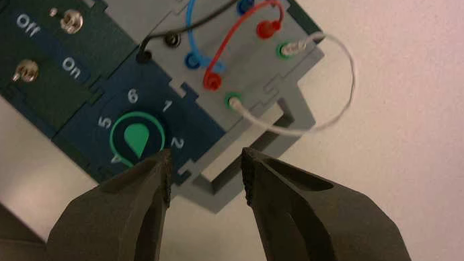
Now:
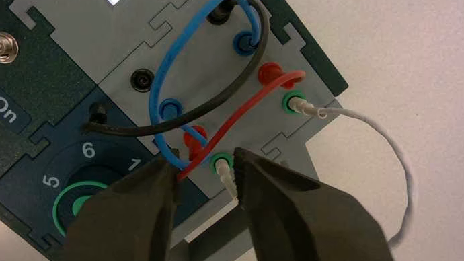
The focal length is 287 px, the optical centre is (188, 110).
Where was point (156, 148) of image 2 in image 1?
[183, 92]
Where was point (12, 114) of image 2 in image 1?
[77, 71]
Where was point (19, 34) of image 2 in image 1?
[82, 11]
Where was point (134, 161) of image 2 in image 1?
[167, 103]
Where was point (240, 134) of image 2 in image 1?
[246, 78]
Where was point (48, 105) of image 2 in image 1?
[103, 62]
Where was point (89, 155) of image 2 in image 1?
[133, 100]
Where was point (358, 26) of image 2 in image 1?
[339, 1]
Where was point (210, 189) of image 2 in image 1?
[225, 122]
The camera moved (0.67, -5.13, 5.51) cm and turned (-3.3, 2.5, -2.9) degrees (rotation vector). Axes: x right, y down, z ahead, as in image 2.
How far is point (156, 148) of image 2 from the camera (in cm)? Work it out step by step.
Same point in image 1: (183, 92)
Lens distortion: small
Corrected for the turn = (183, 92) rotated by (3.3, -2.5, 2.9) degrees = (172, 75)
Disparity in y = 75 - 148 = -73 px
Pixels from centre = 75 - 110 = -35 px
Depth = (focal length * move down - pixels from centre * move ahead) / disparity = (287 * (-5.13) - (-35) * 5.51) / (-73) = (-1472.31 - (-192.85)) / (-73) = -1279.46 / (-73) = 17.5 cm
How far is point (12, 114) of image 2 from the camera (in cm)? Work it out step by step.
Same point in image 1: (77, 71)
Lens distortion: small
Corrected for the turn = (77, 71) rotated by (3.3, -2.5, 2.9) degrees = (64, 47)
Disparity in y = 47 - 114 = -67 px
Pixels from centre = 47 - 110 = -63 px
Depth = (focal length * move down - pixels from centre * move ahead) / disparity = (287 * (-5.13) - (-63) * 5.51) / (-67) = (-1472.31 - (-347.13)) / (-67) = -1125.18 / (-67) = 16.8 cm
